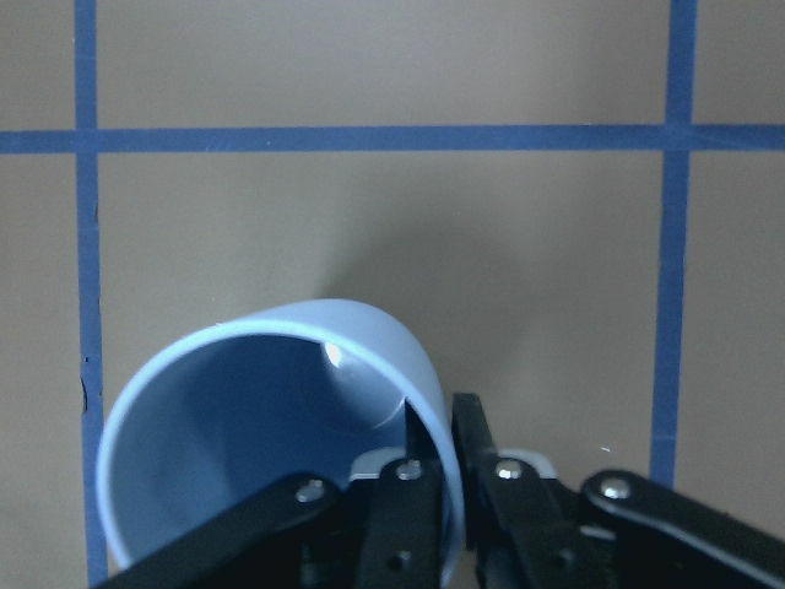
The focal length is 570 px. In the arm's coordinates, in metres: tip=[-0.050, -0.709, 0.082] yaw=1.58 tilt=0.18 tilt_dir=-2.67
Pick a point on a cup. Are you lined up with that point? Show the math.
Cup: at (303, 385)
Spot straight below the gripper: (443, 431)
Error right in the picture ≈ -0.059 m
Error up in the picture ≈ -0.001 m
Picture right, in the arm's axes = (cos(yaw), sin(yaw)) = (cos(1.58), sin(1.58)) = (-0.009, 1.000)
Picture up, in the arm's axes = (-sin(yaw), cos(yaw)) = (-1.000, -0.009)
Move = error right × picture right + error up × picture up = -0.059 × (-0.009, 1.000) + (-0.001) × (-1.000, -0.009) = (0.002, -0.059) m
Goal = tip + move = (-0.050, -0.709) + (0.002, -0.059) = (-0.048, -0.768) m
Distance to move = √(0.002² + (-0.059)²) = 0.059 m
Lined up (within 0.02 m)? 0.059 ≥ 0.02, so no
